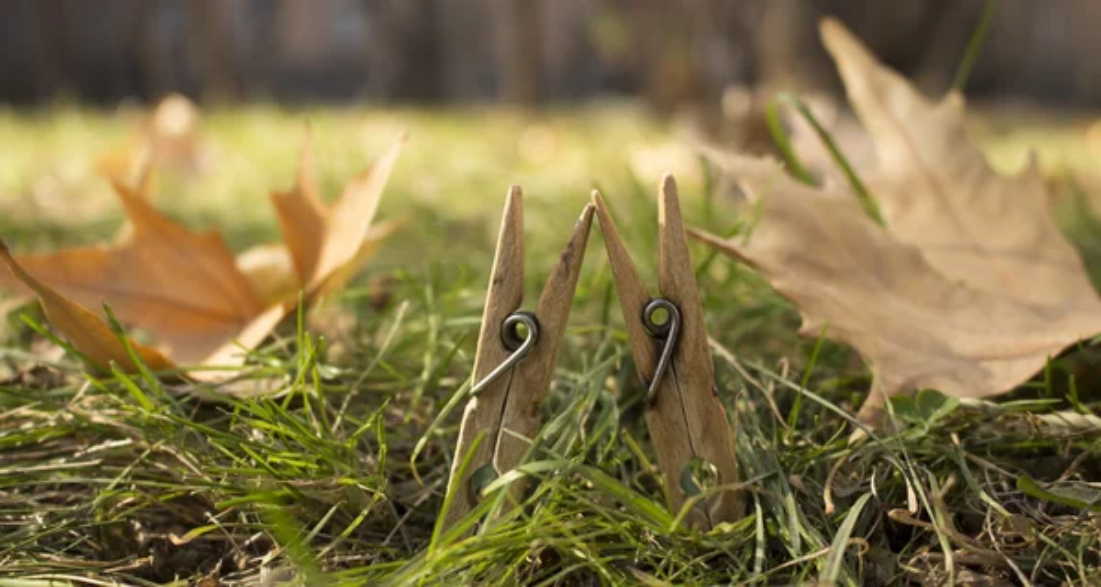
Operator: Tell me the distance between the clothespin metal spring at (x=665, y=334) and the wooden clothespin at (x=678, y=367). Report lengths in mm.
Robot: 7 mm
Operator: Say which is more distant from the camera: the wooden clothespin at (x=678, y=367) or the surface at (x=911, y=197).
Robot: The surface at (x=911, y=197) is the more distant one.
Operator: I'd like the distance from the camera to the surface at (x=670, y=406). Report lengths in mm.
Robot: Around 309 mm.
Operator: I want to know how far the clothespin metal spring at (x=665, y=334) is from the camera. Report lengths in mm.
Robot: Close to 308 mm.
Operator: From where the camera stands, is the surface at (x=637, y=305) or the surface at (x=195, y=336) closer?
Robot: The surface at (x=637, y=305) is the nearer one.
